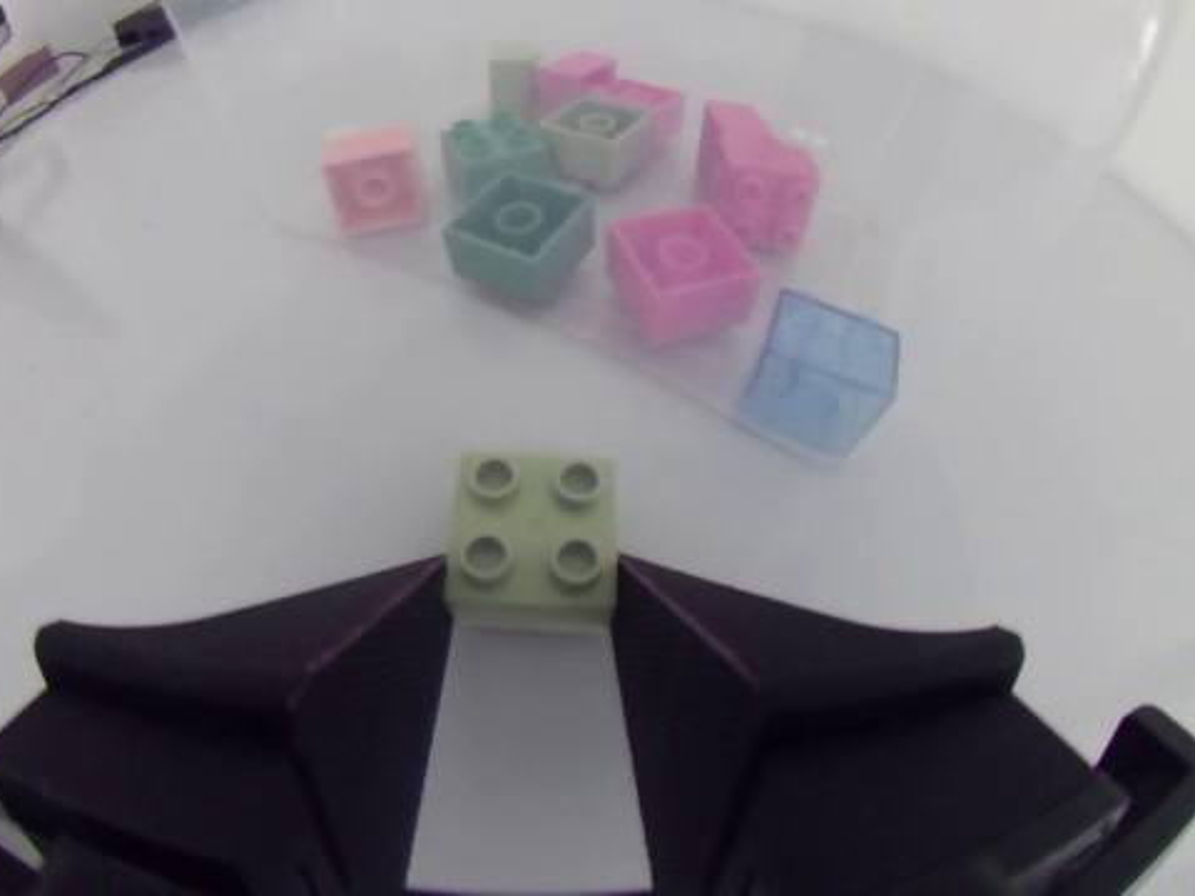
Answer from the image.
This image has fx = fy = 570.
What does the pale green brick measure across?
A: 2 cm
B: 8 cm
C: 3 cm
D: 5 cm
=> C
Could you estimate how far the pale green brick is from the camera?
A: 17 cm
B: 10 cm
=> B
